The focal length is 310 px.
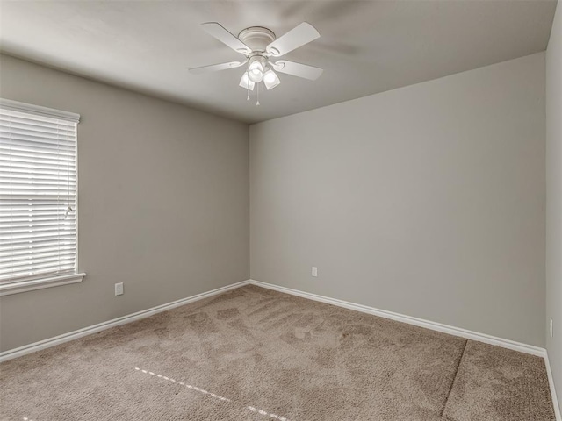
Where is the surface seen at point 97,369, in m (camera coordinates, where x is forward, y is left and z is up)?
(2.29, 1.37, -1.19)

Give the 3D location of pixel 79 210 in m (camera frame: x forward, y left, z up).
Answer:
(2.81, 1.84, 0.00)

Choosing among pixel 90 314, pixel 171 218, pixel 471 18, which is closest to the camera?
pixel 471 18

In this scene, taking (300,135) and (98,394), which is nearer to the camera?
(98,394)

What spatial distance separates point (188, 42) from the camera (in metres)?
2.21

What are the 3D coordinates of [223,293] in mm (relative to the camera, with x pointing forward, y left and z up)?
(4102, 767, -1106)

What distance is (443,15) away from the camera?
6.22 feet

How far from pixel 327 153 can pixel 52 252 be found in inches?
116

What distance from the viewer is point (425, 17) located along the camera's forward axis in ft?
6.27

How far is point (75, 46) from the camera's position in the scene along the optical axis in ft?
7.39

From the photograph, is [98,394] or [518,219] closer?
[98,394]

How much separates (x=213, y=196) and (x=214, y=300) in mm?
1328

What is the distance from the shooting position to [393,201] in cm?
320

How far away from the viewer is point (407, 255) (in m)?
3.12

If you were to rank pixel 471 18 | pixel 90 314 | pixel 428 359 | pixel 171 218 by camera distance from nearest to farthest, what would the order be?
pixel 471 18, pixel 428 359, pixel 90 314, pixel 171 218

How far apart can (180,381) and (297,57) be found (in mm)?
2576

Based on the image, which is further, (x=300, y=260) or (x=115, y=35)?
(x=300, y=260)

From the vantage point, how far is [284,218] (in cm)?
415

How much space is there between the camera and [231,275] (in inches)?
169

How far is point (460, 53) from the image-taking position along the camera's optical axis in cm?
238

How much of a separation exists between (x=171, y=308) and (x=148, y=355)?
1075 mm

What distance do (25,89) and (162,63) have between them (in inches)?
43.8

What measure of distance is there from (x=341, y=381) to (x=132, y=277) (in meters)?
2.31
